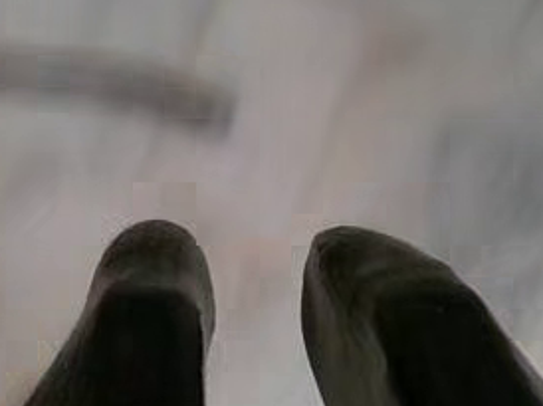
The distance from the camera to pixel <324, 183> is 0.741 m.
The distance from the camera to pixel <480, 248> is 0.724 m.
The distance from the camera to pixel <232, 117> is 0.762 m.
